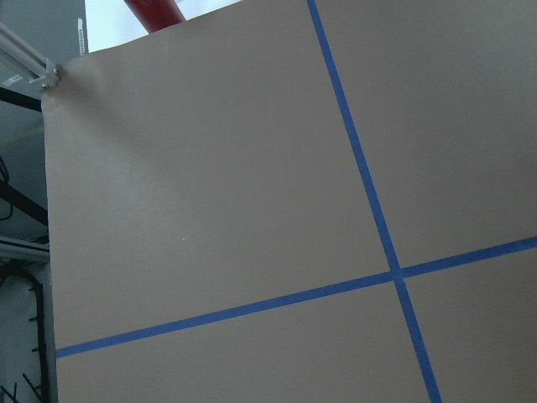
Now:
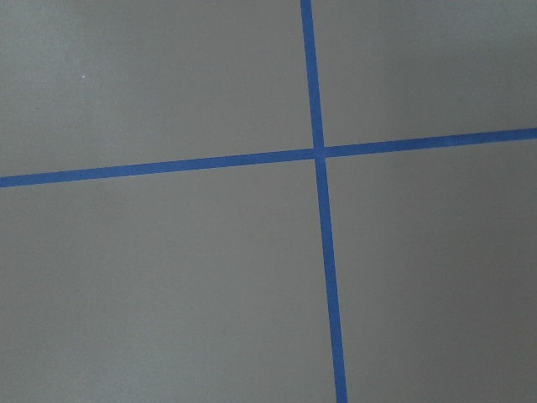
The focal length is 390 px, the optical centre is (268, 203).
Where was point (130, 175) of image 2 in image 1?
[230, 318]
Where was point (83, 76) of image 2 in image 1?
[184, 238]
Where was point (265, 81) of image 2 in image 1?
[335, 218]
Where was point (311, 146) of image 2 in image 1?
[388, 269]
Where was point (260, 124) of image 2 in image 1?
[337, 256]
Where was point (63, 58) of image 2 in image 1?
[167, 226]
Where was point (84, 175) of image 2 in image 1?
[191, 323]
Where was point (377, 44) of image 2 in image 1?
[428, 171]
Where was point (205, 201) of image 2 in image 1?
[298, 334]
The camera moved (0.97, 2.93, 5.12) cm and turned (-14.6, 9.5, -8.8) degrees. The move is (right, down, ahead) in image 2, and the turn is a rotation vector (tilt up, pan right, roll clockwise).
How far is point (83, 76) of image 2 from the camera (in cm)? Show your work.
In image 1: (184, 238)
Lens distortion: small
Corrected for the turn = (184, 238) rotated by (14.6, -9.5, 8.8) degrees = (114, 118)
Disparity in y = 118 - 76 = 42 px
Pixels from centre = 118 - 203 = -85 px
Depth = (focal length · move down - pixels from centre · move ahead) / disparity = (390 · 2.93 - (-85) · 5.12) / 42 = (1142.7 - (-435.2)) / 42 = 1577.9 / 42 = 37.6 cm
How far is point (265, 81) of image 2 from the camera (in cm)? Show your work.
In image 1: (335, 218)
Lens distortion: small
Corrected for the turn = (335, 218) rotated by (14.6, -9.5, 8.8) degrees = (275, 123)
Disparity in y = 123 - 81 = 42 px
Pixels from centre = 123 - 203 = -80 px
Depth = (focal length · move down - pixels from centre · move ahead) / disparity = (390 · 2.93 - (-80) · 5.12) / 42 = (1142.7 - (-409.6)) / 42 = 1552.3 / 42 = 37.0 cm
